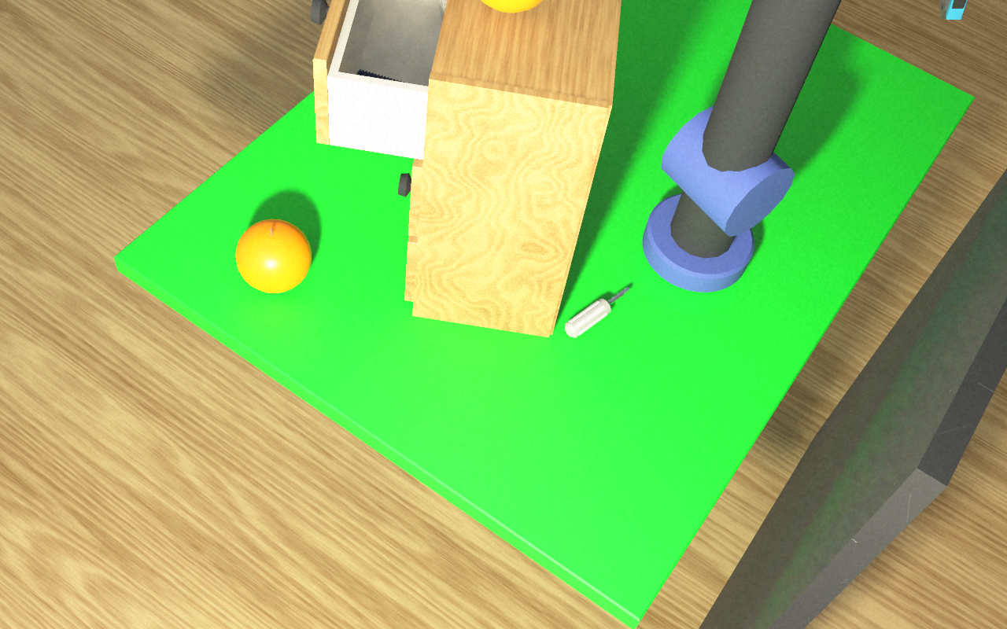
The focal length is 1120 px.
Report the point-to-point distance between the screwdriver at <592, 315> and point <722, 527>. The distance of the screwdriver at <592, 315> from point <722, 527> is about 3 ft.
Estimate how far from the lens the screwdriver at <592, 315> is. The distance between the lens and the screwdriver at <592, 315> is 4 ft.
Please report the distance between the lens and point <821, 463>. The scene depth at point <821, 463> is 5 ft.
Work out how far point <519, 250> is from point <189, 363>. The distance separating point <519, 250> and point <189, 363> is roughly 4 ft.
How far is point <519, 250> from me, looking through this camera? Relative to the camera, point <519, 250> sits at a depth of 4 ft.
